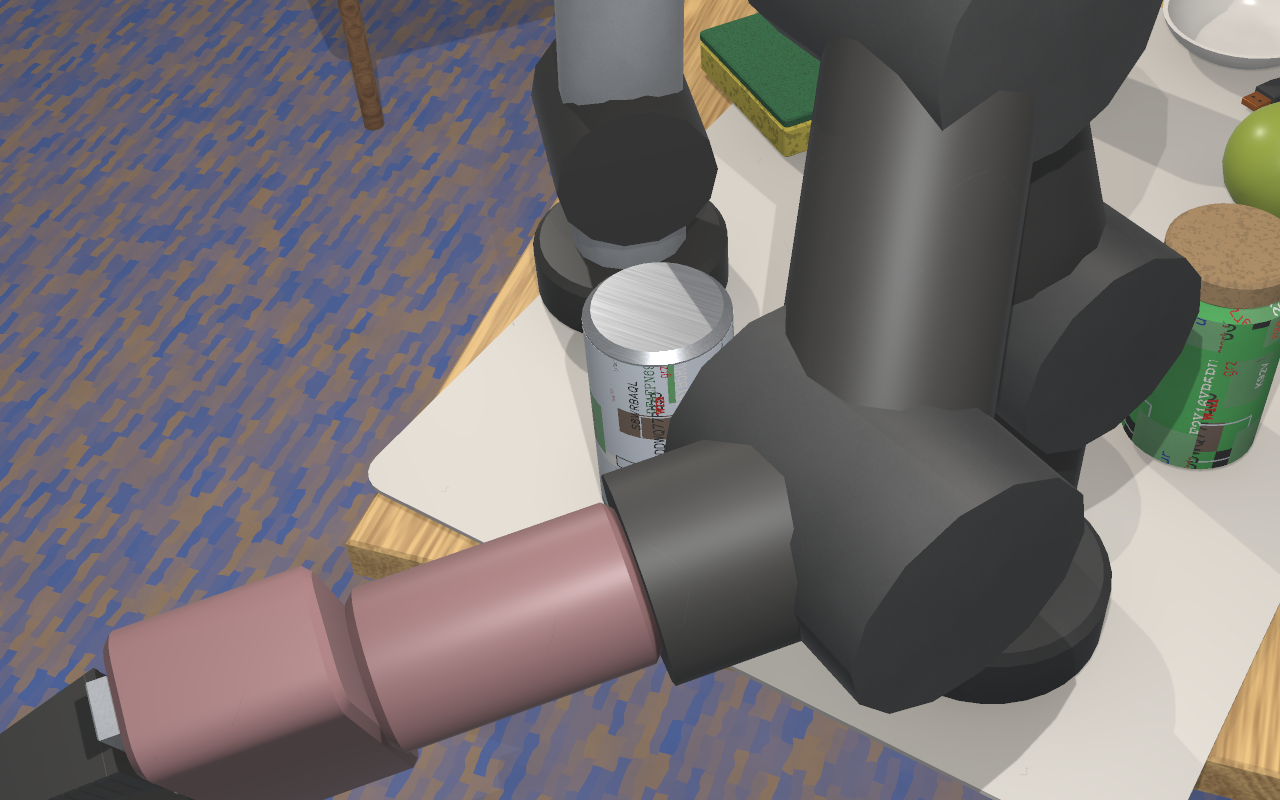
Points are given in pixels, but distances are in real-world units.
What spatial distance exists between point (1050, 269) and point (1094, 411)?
7.0 centimetres

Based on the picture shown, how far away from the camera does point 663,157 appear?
776mm

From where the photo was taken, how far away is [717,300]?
2.255 ft

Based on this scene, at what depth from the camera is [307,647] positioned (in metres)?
0.39

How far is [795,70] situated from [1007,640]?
580 millimetres

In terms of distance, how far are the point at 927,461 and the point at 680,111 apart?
15.44 inches

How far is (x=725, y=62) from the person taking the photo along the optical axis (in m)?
0.99

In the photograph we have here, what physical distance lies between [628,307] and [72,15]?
205.3cm

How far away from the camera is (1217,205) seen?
716 mm

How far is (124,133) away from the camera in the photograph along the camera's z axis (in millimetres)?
2227

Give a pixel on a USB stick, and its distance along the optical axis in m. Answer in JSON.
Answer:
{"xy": [1263, 95], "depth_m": 0.961}

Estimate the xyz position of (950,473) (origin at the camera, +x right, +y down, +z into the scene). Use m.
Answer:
(0.080, 0.019, 0.408)

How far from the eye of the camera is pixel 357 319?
1922 mm

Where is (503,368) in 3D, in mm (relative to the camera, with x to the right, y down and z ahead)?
(-72, -17, 842)

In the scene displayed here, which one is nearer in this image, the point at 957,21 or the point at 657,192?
the point at 957,21

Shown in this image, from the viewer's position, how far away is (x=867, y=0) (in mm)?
426

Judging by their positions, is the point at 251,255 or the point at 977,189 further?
the point at 251,255

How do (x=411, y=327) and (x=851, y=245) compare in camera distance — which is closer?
(x=851, y=245)
